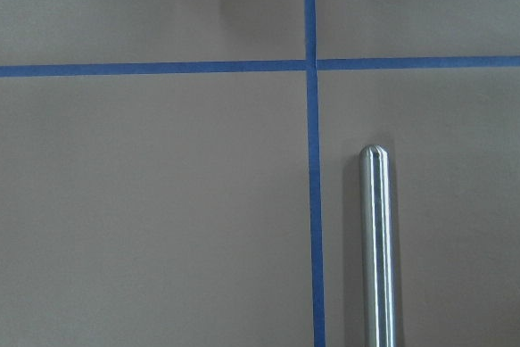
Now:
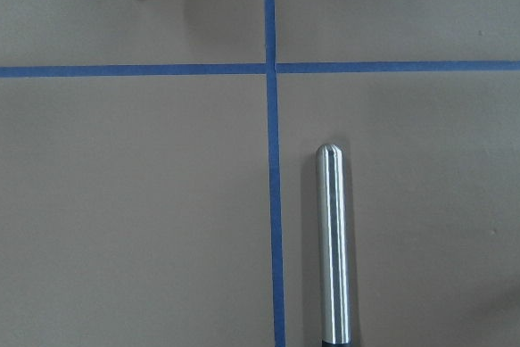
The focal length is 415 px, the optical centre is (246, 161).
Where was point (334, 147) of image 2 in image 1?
[379, 148]
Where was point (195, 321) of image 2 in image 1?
[232, 329]
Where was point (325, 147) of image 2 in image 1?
[369, 149]
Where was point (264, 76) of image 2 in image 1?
[304, 73]
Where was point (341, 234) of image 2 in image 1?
[386, 240]
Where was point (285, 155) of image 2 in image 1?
[326, 157]
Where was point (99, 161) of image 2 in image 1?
[133, 162]
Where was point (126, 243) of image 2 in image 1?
[161, 248]
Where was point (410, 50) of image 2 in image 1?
[460, 44]
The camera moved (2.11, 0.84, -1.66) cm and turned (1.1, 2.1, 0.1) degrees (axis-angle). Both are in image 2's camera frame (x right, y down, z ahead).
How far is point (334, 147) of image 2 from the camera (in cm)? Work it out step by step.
Match in image 1: (379, 148)
Lens distortion: small
Corrected for the turn = (379, 148) rotated by (-1.1, -2.1, -0.1) degrees = (362, 156)
Parallax in x = 362 − 334 = 28 px
Pixels from centre = 362 − 246 = 116 px
Depth = (focal length × move right − pixels from centre × move ahead) / parallax = (415 × 2.11 − 116 × (-1.66)) / 28 = (875.65 − (-192.56)) / 28 = 1068.21 / 28 = 38.2 cm
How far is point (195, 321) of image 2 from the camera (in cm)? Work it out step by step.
Match in image 1: (232, 329)
Lens distortion: small
Corrected for the turn = (232, 329) rotated by (-1.1, -2.1, -0.1) degrees = (217, 339)
Parallax in x = 217 − 195 = 22 px
Pixels from centre = 217 − 246 = -29 px
Depth = (focal length × move right − pixels from centre × move ahead) / parallax = (415 × 2.11 − (-29) × (-1.66)) / 22 = (875.65 − 48.14) / 22 = 827.51 / 22 = 37.6 cm
